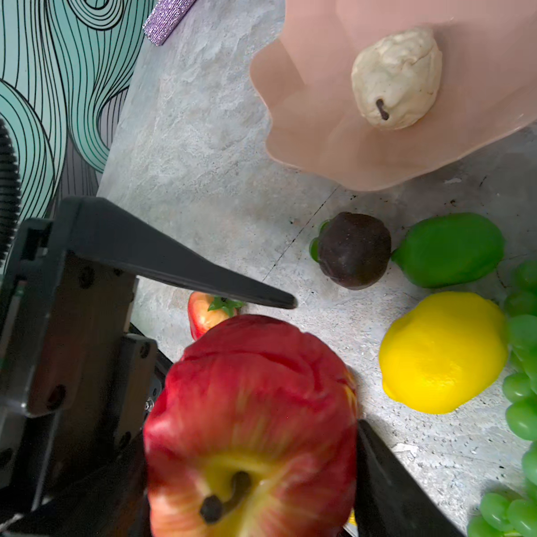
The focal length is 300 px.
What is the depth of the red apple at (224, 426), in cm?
7.8
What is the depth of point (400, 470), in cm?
7.2
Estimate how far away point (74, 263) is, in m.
0.103
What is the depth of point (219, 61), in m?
0.434
